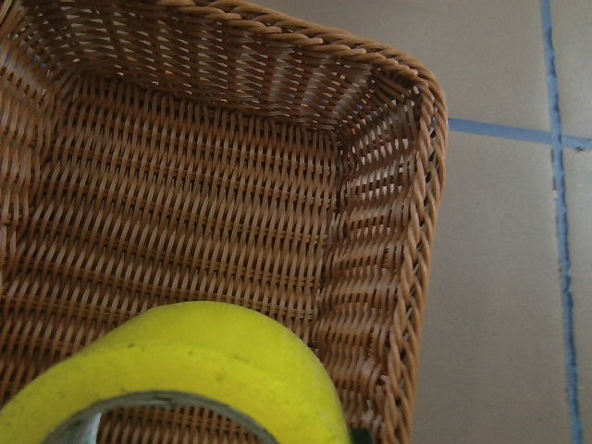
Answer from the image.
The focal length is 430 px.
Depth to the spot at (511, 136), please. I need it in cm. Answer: 32.3 centimetres
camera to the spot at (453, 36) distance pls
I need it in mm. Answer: 328 millimetres
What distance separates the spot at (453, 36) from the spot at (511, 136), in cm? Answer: 8.8 centimetres
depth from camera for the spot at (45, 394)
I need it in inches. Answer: 4.2 inches
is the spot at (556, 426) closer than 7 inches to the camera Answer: no
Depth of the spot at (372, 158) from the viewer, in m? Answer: 0.261 metres
